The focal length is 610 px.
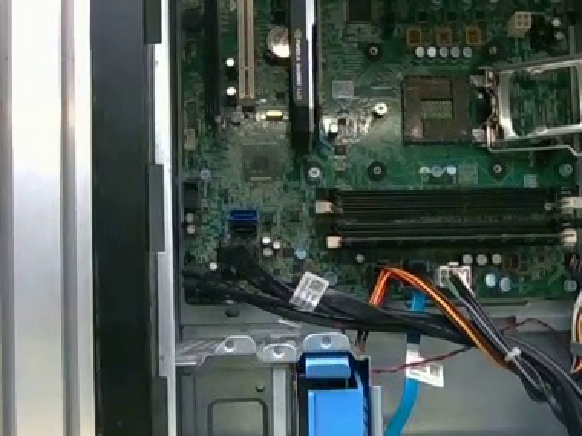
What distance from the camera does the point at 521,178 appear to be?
14.85 inches

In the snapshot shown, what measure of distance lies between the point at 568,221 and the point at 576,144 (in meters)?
0.047

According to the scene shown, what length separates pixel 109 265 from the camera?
21.1 centimetres

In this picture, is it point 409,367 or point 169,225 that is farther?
point 409,367

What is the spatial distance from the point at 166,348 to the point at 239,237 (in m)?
0.157

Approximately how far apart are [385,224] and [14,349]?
0.803 feet

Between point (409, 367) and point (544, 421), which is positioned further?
point (544, 421)

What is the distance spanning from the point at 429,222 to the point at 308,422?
0.584ft

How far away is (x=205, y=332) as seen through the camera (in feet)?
1.209

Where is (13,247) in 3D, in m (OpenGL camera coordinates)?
(-0.177, -0.019, -0.388)

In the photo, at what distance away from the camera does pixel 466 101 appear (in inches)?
14.99

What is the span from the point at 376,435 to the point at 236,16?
0.877 feet

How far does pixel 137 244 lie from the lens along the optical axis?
21.2 centimetres

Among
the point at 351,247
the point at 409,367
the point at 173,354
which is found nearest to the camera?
the point at 173,354

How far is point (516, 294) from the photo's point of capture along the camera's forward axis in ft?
1.214

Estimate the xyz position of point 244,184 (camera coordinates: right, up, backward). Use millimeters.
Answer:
(-28, 20, -374)

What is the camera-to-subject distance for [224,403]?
1.219ft

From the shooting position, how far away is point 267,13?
15.18 inches

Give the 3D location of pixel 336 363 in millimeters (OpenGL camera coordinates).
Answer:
(17, -54, -220)

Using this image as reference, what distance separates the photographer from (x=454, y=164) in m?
0.376

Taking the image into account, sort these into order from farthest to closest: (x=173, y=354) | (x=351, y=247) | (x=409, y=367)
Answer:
(x=351, y=247) → (x=409, y=367) → (x=173, y=354)

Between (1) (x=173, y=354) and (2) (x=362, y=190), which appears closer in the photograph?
(1) (x=173, y=354)

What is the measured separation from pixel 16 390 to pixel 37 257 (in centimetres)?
8.5
